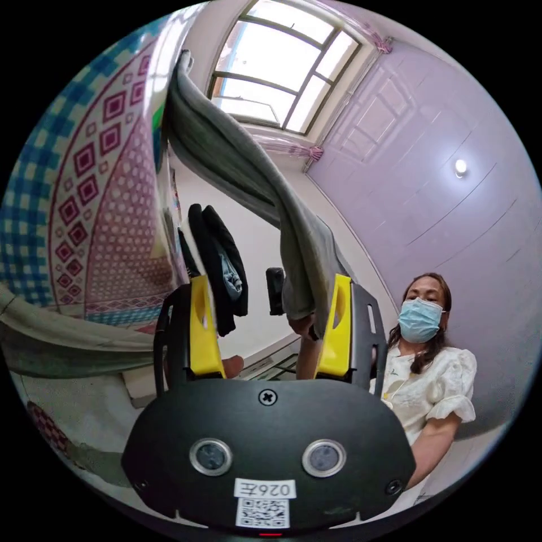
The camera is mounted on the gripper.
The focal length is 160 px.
(1) If I'm looking through this camera, how far away is the surface at [262, 409]? No need to be exact. Spell it out.
Solution: four centimetres
(2) Work out how far the surface at [205, 203] is from the camera's viewpoint. No need to be exact. Spell it out.
Solution: one hundred thirty-eight centimetres
(3) What's the length of the vector from the surface at [262, 409] to the surface at [205, 203]? No need to be exact. Spell it out.
Solution: one hundred sixty-eight centimetres
